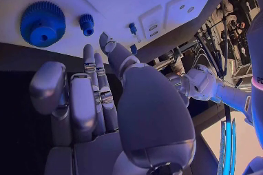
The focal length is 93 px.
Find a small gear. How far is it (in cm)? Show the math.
Location: (87, 22)
Endpoints: (86, 14), (86, 36)
Span in pixels = 36 − 14 = 22 px
Real span ≈ 2.9 cm
Distance = focal length × real span / span in pixels = 93 × 2.9 / 22 = 12.3 cm
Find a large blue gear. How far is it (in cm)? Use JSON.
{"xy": [42, 23], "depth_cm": 7.9}
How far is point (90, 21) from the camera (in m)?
0.123
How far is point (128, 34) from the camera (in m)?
0.229
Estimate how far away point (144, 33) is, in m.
0.251
